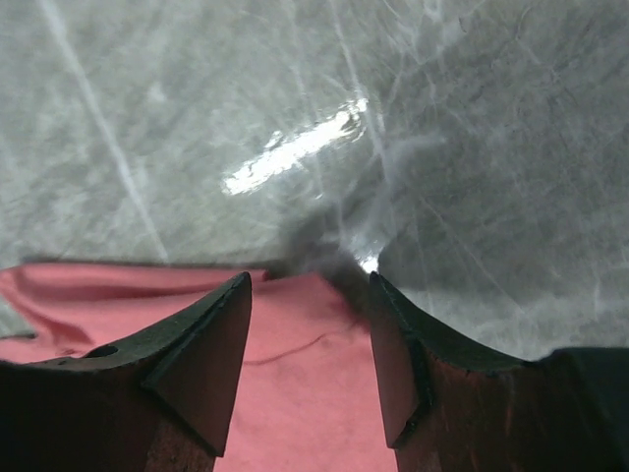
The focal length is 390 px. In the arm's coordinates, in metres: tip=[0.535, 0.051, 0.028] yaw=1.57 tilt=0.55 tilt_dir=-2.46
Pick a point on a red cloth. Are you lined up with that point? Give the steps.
Red cloth: pixel (307, 410)
Going straight down, the gripper lands at: (320, 266)
Gap right in the image: about -0.008 m
Gap up in the image: about -0.088 m
Image right, in the arm's axes = (cos(yaw), sin(yaw)) = (cos(1.57), sin(1.57)) = (0.001, 1.000)
Image up, in the arm's axes = (-sin(yaw), cos(yaw)) = (-1.000, 0.001)
Move = gap right * image right + gap up * image up = -0.008 * (0.001, 1.000) + (-0.088) * (-1.000, 0.001) = (0.088, -0.008) m
Target = tip + move = (0.535, 0.051) + (0.088, -0.008) = (0.623, 0.043) m
Length of the move = sqrt(0.088^2 + (-0.008)^2) = 0.088 m
Lined up (within 0.02 m)? 0.088 >= 0.02, so no
